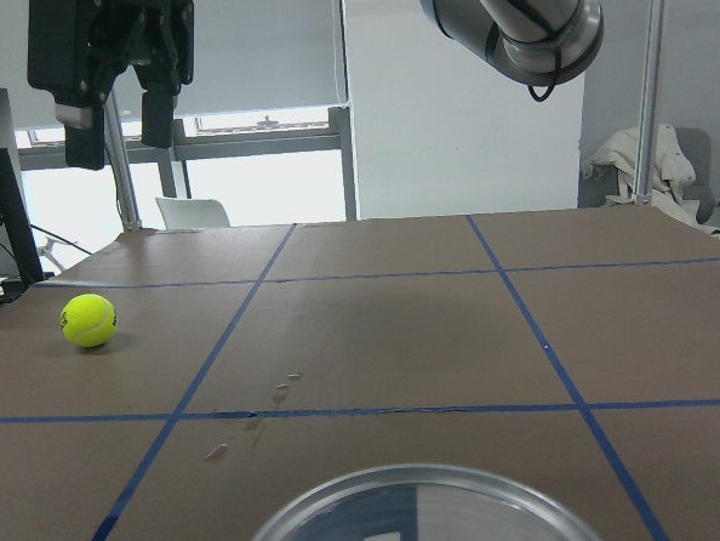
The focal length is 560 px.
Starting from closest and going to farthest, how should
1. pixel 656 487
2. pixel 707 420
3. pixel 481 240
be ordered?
1. pixel 656 487
2. pixel 707 420
3. pixel 481 240

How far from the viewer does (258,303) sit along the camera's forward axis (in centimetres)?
84.0

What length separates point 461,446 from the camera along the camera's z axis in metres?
0.492

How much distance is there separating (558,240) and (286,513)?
0.797 meters

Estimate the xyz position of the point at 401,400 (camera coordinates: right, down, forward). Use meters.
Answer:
(0.042, 0.131, 0.567)

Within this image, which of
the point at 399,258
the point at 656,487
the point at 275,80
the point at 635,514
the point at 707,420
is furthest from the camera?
the point at 275,80

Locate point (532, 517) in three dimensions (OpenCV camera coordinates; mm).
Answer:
(125, 179, 407)

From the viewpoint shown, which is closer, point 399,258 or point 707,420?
point 707,420

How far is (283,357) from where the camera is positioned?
0.670 meters

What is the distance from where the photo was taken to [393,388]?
59.1cm

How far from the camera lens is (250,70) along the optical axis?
2.422 metres

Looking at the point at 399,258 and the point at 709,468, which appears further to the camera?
the point at 399,258

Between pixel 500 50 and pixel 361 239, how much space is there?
633 mm

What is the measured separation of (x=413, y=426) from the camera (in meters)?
0.526

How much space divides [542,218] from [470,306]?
0.518 meters

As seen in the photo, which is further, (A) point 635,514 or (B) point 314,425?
(B) point 314,425

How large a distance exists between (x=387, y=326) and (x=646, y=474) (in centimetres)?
35.9

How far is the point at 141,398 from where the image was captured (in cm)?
60.0

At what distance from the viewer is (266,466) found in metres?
0.482

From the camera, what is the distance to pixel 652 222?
1134 millimetres

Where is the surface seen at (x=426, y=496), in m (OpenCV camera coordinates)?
(0.051, 0.175, 0.434)

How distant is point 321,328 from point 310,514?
33.9cm

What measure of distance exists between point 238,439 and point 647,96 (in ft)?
3.665
